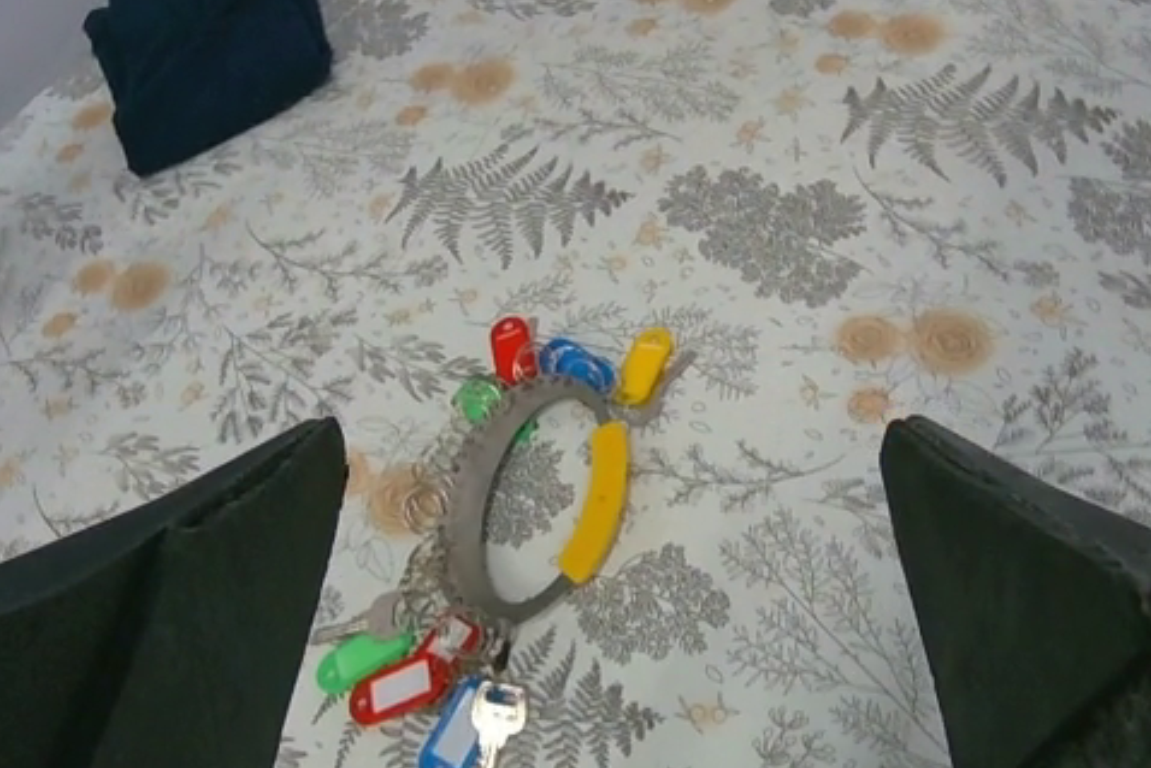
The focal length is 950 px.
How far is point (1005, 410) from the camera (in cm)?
44.9
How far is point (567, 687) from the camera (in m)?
0.41
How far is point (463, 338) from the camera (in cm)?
53.4
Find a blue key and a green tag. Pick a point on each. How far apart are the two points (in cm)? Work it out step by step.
Blue key: at (449, 754), depth ≈ 40.3 cm
Green tag: at (362, 656), depth ≈ 43.4 cm
Difference in the image plane ≈ 5.5 cm
Depth difference = 43.4 - 40.3 = 3.1 cm
Distance = √(difference in the image plane² + depth difference²) = √(5.5² + 3.1²) = 6.3 cm
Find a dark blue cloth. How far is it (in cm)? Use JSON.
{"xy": [208, 44], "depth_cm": 68.9}
